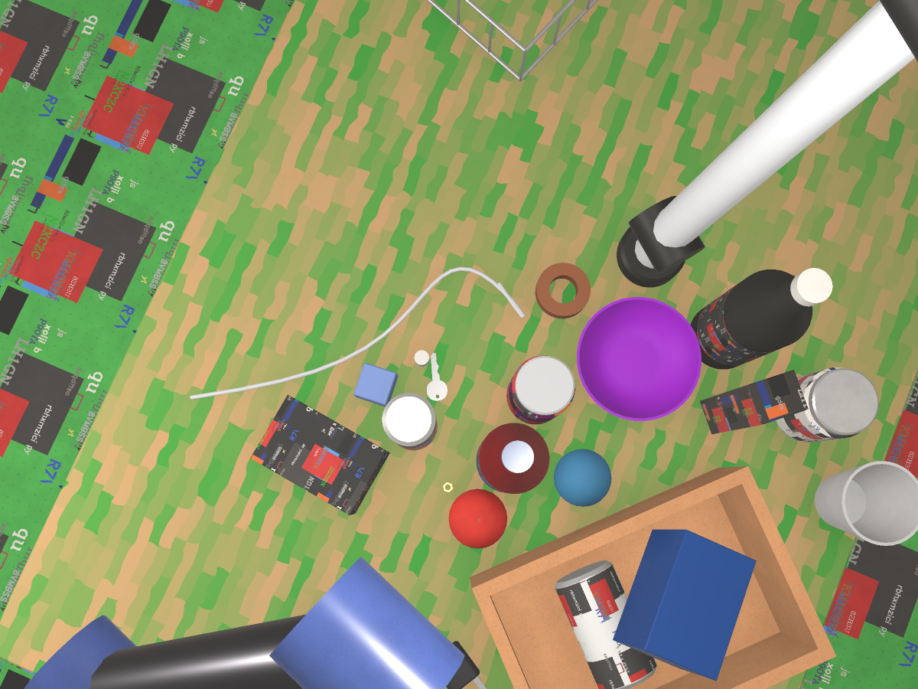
What is the distance between the camera and the cap near (421, 358) in cm? A rough figure will do.
about 114 centimetres
How far is the can near (410, 421) located from the cap near (421, 358) in cm? A rough figure will do.
about 14 centimetres
Say the depth of the can near (410, 421). I need it in cm. A rough figure will do.
about 102 centimetres
Measure how far the point at (672, 537) and the point at (251, 130) are from each other. I need it in cm. A rough figure will do.
about 65 centimetres
Find out if the bottle near (759, 316) is farther than 150 centimetres from the camera
no
Does the point at (672, 537) lie farther from the camera than the point at (251, 130)?
no
what is distance of the point at (670, 507) to the camera
I need it in cm. A rough figure will do.
about 102 centimetres
